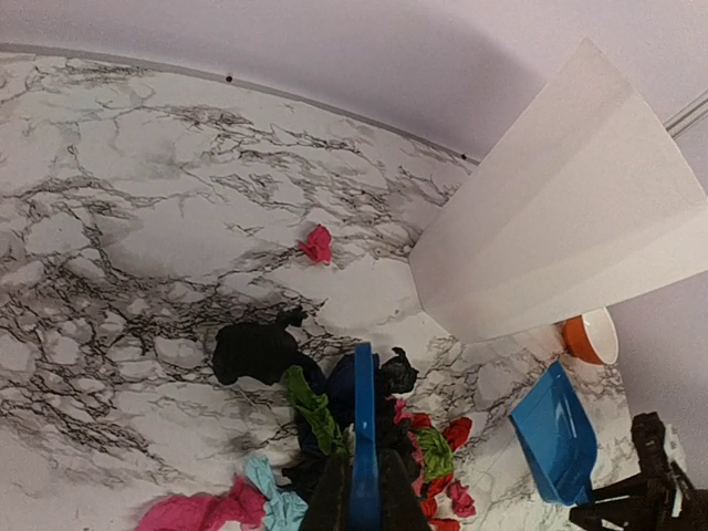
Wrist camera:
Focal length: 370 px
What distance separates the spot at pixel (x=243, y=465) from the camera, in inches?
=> About 10 in.
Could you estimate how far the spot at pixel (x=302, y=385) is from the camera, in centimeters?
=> About 26 cm.
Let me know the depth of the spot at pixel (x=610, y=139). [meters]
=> About 0.19 m.
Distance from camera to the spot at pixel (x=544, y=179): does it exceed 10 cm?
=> Yes.
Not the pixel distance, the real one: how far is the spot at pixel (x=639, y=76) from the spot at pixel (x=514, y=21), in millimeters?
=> About 281 mm.
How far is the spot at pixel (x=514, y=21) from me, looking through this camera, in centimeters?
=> About 39 cm.
